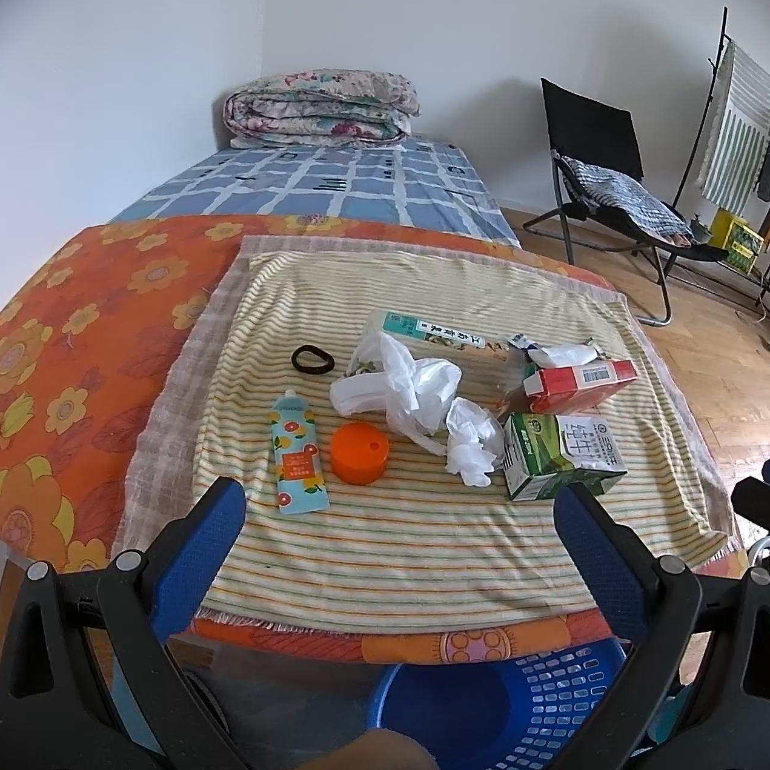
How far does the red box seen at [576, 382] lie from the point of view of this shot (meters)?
Approx. 0.288 meters
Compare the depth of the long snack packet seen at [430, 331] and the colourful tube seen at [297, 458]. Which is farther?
The long snack packet
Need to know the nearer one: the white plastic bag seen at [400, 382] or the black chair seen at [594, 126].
The white plastic bag
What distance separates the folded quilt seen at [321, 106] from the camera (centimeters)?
Approx. 108.3 centimeters
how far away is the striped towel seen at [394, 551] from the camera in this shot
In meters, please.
Approx. 0.249 meters
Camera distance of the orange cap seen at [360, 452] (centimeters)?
Approx. 27.6 centimeters
